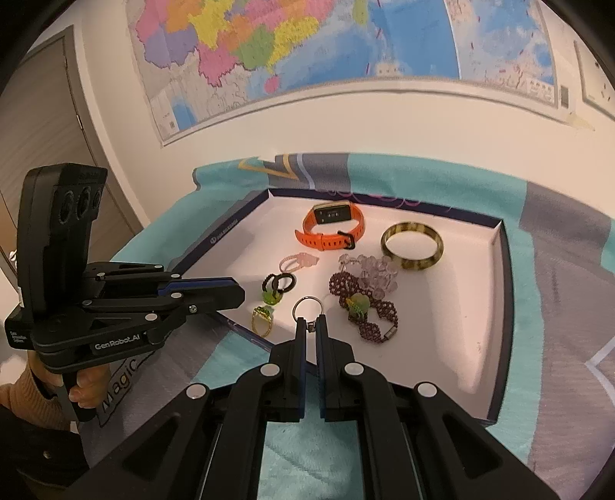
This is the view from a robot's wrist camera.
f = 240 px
The estimated width of the orange watch at column 336, row 210 is 6.7cm.
From where the picture was taken, the orange watch at column 336, row 210 is about 25.8cm away.
